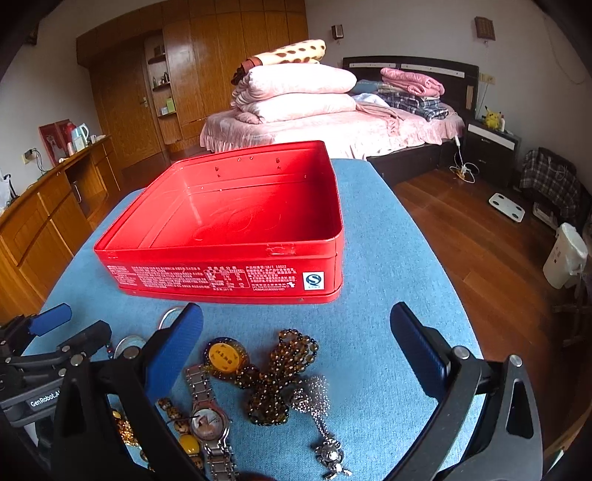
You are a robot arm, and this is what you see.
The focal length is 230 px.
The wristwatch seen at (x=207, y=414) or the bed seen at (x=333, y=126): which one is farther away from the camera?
Looks like the bed.

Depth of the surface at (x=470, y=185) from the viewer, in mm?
Roughly 1379 mm from the viewpoint.

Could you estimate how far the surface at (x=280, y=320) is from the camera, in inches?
Around 7.0 in.

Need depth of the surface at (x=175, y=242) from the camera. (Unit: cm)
Around 27.2 cm.

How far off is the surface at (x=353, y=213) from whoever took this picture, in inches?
It's roughly 11.2 in from the lens.

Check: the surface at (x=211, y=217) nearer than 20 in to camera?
yes

